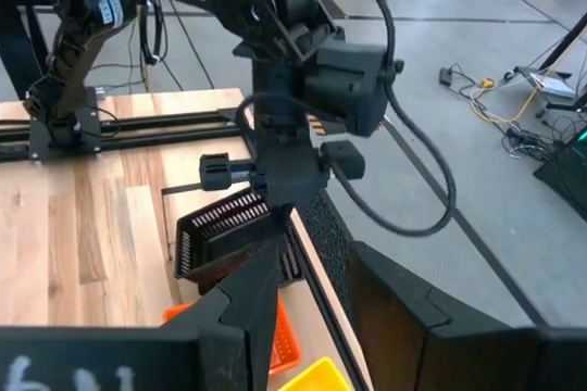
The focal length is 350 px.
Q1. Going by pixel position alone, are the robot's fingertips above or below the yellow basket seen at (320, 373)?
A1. above

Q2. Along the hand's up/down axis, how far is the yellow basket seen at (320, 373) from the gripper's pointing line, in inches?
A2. down: 12.1 inches

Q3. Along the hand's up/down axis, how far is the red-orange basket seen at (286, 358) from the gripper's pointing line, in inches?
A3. down: 12.3 inches

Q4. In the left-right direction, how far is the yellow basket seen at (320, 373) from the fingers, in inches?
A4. right: 1.5 inches

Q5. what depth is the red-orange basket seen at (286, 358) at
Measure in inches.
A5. 18.4 inches

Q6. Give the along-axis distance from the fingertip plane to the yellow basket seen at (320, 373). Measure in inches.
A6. 9.4 inches

